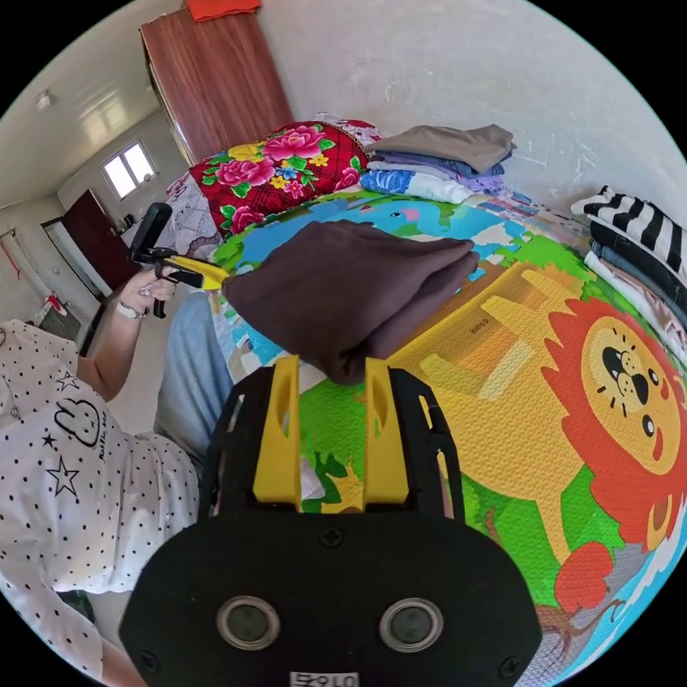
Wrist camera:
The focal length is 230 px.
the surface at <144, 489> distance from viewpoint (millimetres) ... 273
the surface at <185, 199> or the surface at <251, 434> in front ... surface at <251, 434>
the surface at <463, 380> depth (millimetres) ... 262
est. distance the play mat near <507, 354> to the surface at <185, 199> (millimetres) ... 1290
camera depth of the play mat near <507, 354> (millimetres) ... 268
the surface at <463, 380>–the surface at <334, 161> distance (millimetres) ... 1095
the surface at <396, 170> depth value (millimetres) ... 731
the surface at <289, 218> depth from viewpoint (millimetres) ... 798
